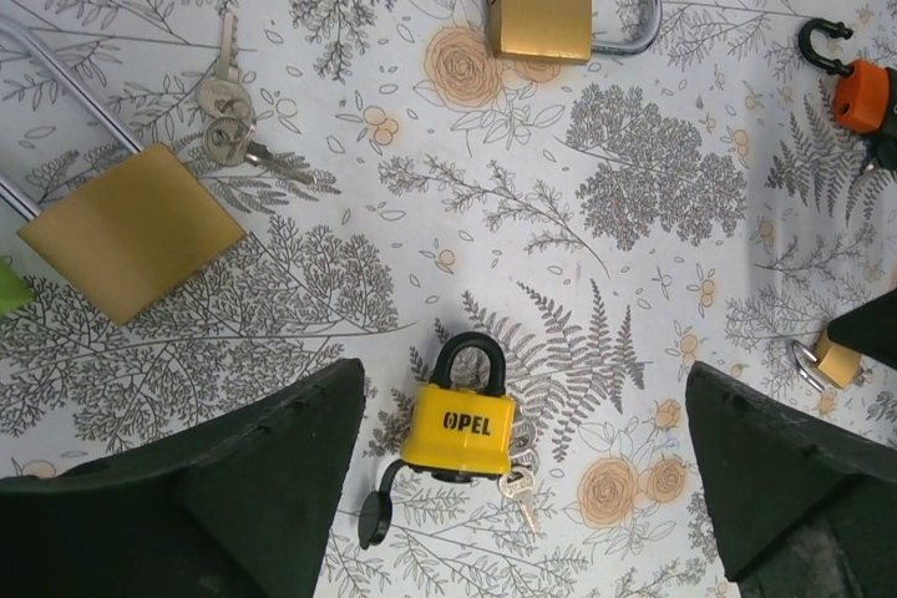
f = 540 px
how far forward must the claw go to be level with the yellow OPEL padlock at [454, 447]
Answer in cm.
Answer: 2.1 centimetres.
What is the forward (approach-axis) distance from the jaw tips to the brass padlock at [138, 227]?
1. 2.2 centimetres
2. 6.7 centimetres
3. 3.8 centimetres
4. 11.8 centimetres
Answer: 2. 6.7 centimetres
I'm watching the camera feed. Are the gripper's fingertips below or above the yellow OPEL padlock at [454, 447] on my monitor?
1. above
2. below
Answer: 1. above
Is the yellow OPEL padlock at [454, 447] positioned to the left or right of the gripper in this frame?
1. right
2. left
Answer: 2. left
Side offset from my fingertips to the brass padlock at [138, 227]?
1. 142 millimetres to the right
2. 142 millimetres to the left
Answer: 2. 142 millimetres to the left
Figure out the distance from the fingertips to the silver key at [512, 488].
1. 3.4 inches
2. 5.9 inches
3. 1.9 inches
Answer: 2. 5.9 inches
